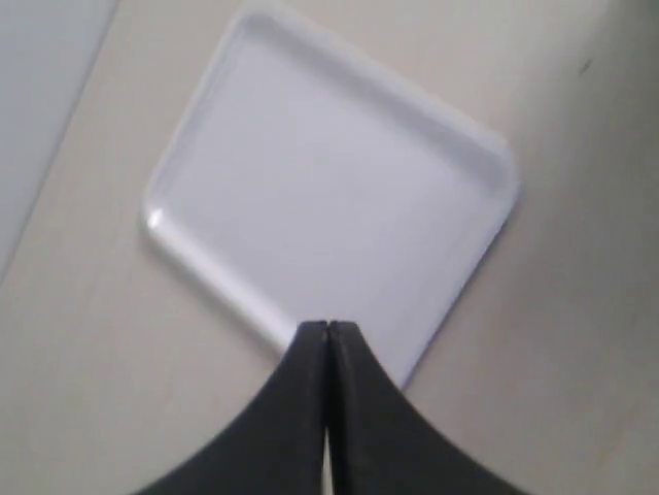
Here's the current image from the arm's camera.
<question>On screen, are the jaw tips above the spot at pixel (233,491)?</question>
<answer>Yes.</answer>
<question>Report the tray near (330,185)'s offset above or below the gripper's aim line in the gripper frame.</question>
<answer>Go 1.4 in down.</answer>
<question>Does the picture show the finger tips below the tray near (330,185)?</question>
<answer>Yes.</answer>
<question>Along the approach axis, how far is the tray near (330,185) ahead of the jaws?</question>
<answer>About 10.8 in along the axis.</answer>
